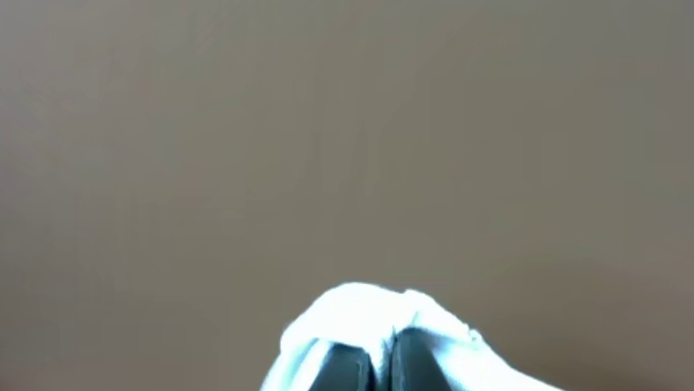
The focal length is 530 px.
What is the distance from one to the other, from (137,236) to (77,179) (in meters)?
0.05

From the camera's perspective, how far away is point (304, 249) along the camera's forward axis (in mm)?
336

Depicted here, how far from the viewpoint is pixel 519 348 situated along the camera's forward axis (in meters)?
0.33

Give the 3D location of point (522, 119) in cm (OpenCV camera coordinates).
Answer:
(8.7, -3.7, 25.1)

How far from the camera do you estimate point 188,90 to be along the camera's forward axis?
29.8cm

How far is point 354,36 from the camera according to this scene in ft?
0.83

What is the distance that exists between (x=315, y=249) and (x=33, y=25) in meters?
0.21

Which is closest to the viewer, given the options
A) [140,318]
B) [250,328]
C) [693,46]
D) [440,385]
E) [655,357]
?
[440,385]

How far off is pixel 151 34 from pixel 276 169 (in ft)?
0.33

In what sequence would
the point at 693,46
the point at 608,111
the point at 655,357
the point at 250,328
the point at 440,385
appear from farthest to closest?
the point at 250,328
the point at 655,357
the point at 608,111
the point at 693,46
the point at 440,385

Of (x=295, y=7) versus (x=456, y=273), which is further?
(x=456, y=273)

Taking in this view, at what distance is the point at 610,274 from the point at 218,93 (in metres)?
0.24

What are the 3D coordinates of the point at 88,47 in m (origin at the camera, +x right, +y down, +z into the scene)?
(-0.146, -0.084, 0.305)

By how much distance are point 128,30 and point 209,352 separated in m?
0.26

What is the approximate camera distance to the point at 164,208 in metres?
0.35

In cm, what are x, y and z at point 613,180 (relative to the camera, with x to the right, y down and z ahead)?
(13.3, -0.7, 25.3)

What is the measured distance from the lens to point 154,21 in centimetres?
28.3

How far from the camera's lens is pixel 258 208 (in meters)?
0.33

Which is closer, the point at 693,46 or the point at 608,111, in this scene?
the point at 693,46

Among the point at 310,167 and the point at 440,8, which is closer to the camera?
the point at 440,8

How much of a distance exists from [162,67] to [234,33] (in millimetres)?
51

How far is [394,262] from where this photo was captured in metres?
0.32

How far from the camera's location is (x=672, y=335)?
28.6cm
